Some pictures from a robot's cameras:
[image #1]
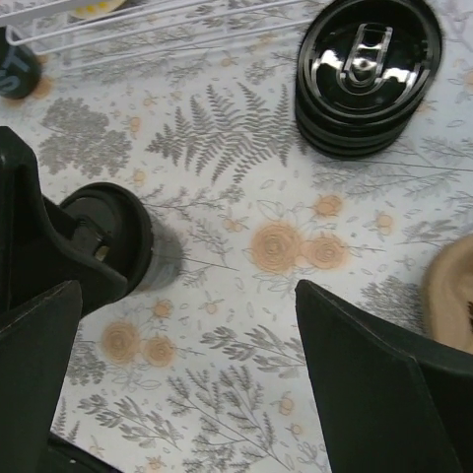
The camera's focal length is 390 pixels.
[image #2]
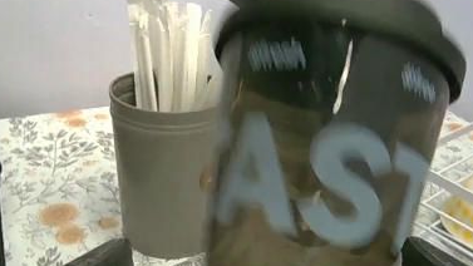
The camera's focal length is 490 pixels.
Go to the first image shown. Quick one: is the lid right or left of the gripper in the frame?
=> right
